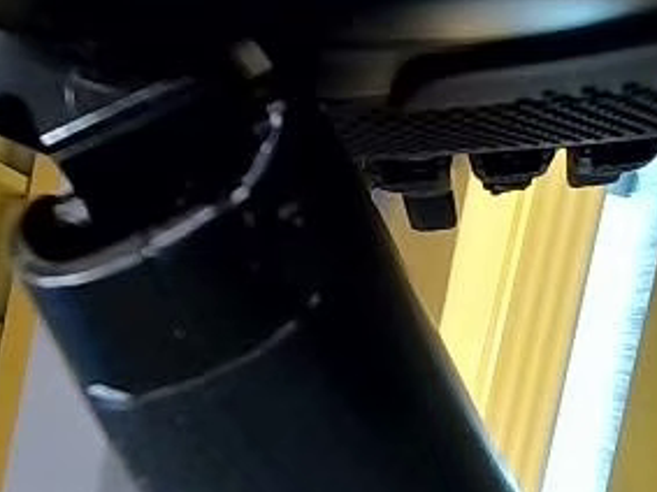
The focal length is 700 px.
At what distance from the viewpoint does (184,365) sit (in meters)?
0.065

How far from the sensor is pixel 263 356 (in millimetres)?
64

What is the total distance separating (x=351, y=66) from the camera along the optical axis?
68 mm

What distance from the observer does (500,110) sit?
0.078 m

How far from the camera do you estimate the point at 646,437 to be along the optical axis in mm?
793

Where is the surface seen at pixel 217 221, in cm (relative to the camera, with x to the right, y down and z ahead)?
(-0.9, -0.2, 6.1)

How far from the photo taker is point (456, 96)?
0.073m

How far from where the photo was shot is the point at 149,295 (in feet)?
0.209

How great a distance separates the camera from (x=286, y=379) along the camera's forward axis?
0.065 m

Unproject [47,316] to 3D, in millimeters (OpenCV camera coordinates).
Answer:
(-26, 7, 69)

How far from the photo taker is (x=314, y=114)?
6.5cm

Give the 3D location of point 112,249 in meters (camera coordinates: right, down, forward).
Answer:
(-0.019, 0.001, 0.064)
